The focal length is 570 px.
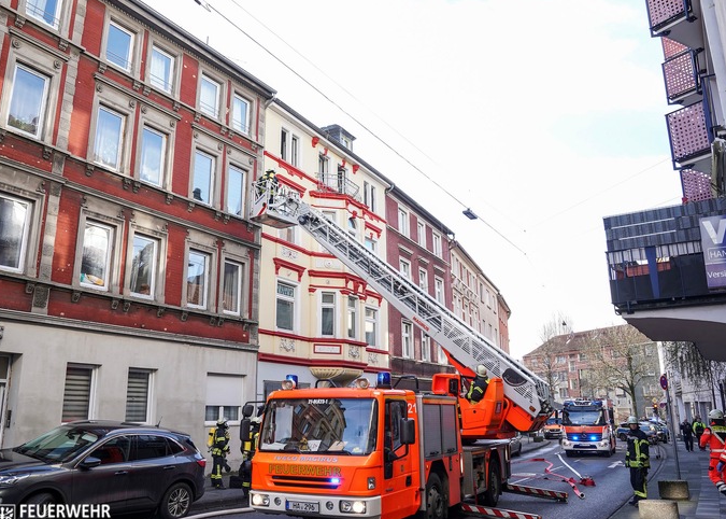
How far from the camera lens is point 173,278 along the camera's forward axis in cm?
1832

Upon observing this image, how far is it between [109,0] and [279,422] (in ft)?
50.1

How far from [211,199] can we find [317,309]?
6728mm

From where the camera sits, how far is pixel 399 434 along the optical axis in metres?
8.27

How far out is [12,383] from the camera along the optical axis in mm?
13617

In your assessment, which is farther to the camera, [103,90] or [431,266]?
[431,266]

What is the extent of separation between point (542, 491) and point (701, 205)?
285 inches

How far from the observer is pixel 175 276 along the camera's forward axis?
1840cm

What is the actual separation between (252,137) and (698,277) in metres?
16.3

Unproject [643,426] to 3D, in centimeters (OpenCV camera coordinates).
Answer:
(1754, 1045, 3520)

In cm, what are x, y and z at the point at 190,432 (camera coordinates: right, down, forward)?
(-542, 544, 1783)

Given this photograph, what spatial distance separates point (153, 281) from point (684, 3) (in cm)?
1778

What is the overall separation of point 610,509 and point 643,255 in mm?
5490

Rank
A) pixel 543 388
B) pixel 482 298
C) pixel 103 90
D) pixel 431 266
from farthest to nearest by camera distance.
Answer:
pixel 482 298 → pixel 431 266 → pixel 103 90 → pixel 543 388

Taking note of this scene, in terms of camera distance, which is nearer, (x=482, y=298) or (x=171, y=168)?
(x=171, y=168)

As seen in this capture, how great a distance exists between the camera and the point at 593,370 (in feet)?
190

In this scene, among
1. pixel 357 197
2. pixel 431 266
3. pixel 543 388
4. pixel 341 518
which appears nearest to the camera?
pixel 341 518

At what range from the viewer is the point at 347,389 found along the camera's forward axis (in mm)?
8400

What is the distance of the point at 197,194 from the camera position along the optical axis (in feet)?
65.6

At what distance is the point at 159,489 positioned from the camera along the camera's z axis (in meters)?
9.90

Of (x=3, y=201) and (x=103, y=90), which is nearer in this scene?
(x=3, y=201)

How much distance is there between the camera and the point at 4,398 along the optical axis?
13.5m

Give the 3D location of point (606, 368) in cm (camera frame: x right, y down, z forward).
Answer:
(2253, 1012, 5230)
